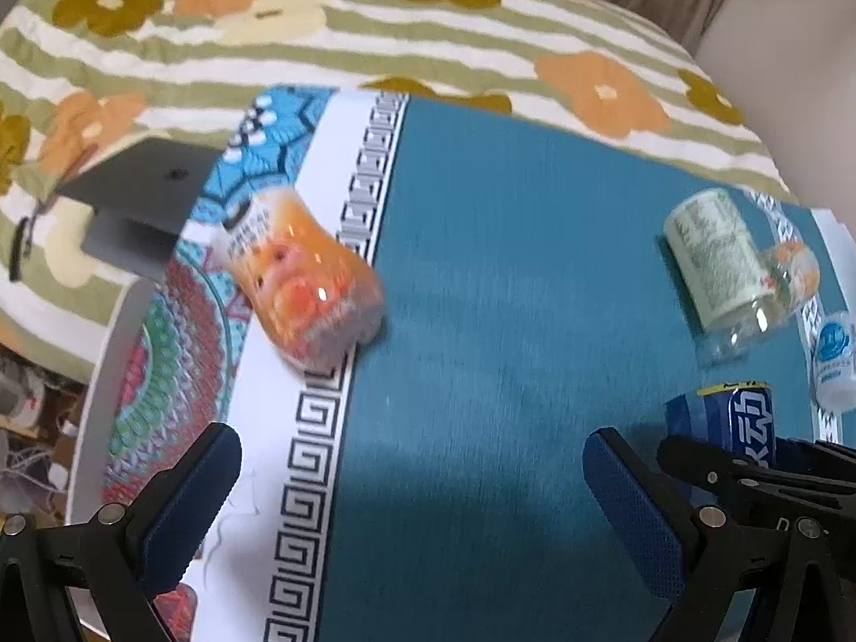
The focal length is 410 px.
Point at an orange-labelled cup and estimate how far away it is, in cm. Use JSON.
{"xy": [302, 291], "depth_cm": 16.7}
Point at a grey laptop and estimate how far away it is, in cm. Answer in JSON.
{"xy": [147, 205], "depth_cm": 36.7}
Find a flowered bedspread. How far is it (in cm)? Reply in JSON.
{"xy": [351, 26], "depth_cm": 65.0}
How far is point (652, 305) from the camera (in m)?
0.248
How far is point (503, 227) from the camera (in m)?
0.261
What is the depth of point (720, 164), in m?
0.578
